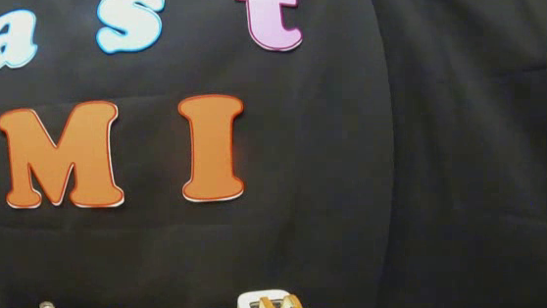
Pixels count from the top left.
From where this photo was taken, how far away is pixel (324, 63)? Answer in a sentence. The camera is 89.0 cm from pixel (324, 63).
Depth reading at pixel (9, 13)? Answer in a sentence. Its depth is about 61.7 cm.
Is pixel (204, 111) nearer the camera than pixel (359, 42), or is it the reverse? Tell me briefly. Looks like pixel (204, 111).
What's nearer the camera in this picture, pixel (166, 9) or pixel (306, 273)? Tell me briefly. Looks like pixel (166, 9).
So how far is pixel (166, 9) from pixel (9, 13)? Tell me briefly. 52.0 cm or so.
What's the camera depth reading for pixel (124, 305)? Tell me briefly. Maybe 73.7 cm.
